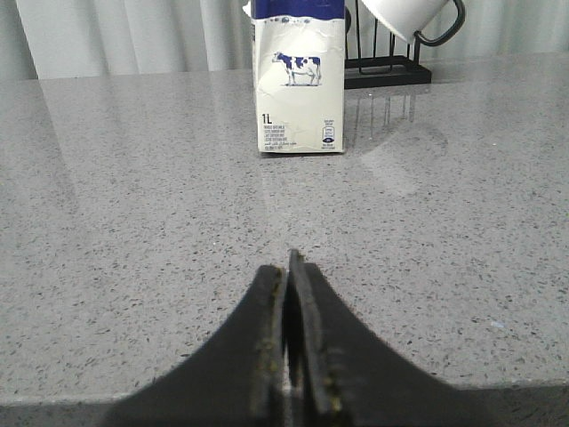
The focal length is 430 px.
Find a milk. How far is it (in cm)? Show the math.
Pixel: (299, 35)
Opposite edges: (253, 76), (343, 76)
Span in the image = 343 − 253 = 90 px
Actual span ≈ 7.2 cm
Depth = focal length × actual span ÷ span in the image = 430 × 7.2 ÷ 90 = 34.4 cm
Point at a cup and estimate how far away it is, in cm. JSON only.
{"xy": [405, 17], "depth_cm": 52.5}
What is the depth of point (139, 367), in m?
0.19
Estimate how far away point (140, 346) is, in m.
0.20
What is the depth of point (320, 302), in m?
0.09
